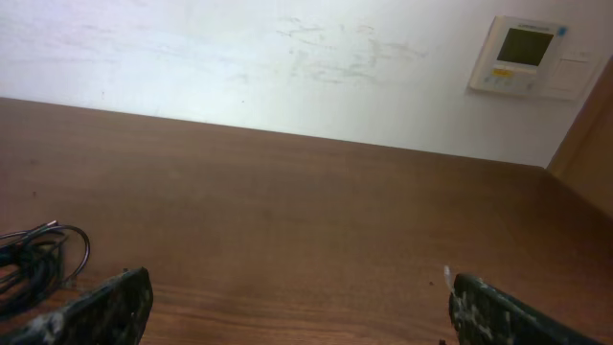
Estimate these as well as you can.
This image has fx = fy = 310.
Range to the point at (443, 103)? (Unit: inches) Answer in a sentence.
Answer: The estimated depth of the point at (443, 103) from the camera is 23.2 in.
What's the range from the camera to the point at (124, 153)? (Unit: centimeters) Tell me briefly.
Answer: The point at (124, 153) sits 47.1 cm from the camera.
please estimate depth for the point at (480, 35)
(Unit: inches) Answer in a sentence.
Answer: The z-distance from the camera to the point at (480, 35) is 20.9 in.
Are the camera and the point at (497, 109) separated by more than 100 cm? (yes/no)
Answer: no
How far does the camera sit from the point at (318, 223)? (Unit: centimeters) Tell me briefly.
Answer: The depth of the point at (318, 223) is 39.2 cm.
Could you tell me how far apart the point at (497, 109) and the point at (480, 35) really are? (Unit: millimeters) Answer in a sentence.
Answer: The direct distance between the point at (497, 109) and the point at (480, 35) works out to 147 mm.
